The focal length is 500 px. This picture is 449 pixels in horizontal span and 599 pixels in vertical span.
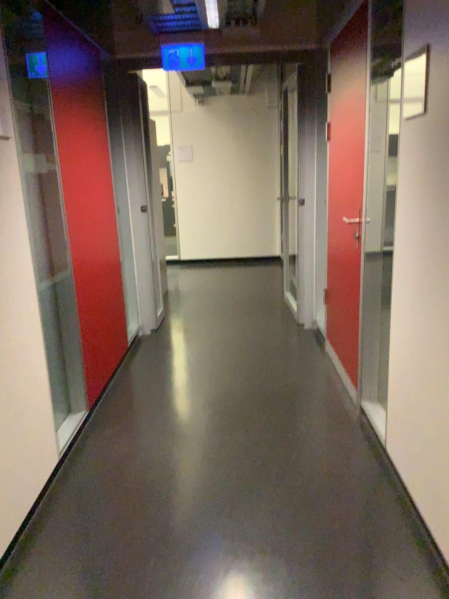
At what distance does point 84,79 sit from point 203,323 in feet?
7.66

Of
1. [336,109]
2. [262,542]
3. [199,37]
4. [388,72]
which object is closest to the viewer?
[262,542]

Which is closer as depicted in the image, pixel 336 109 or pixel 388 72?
pixel 388 72

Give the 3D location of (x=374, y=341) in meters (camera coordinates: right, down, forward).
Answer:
(0.77, 0.25, 2.56)

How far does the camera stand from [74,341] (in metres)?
2.66

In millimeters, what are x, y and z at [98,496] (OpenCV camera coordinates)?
(-538, 872, 2137)

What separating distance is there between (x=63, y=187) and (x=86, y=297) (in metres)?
0.64

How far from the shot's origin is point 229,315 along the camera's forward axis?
4727 mm

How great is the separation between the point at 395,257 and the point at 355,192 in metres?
1.02

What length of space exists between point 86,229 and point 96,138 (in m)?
0.60

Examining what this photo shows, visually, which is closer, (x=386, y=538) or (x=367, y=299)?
(x=386, y=538)

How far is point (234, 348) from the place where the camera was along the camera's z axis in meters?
3.86

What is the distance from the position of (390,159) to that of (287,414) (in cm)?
145

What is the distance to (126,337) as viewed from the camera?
398 centimetres

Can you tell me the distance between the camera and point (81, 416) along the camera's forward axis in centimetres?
273

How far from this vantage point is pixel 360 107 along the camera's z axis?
262 cm

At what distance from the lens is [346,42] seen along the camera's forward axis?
2.64 metres

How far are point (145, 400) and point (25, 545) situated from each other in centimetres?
122

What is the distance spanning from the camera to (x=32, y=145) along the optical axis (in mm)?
2295

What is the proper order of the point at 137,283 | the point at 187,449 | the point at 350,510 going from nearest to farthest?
the point at 350,510, the point at 187,449, the point at 137,283

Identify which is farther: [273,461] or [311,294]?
[311,294]

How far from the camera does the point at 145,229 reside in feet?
14.5

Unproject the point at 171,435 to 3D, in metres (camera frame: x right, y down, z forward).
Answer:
(-0.28, 0.74, 2.60)
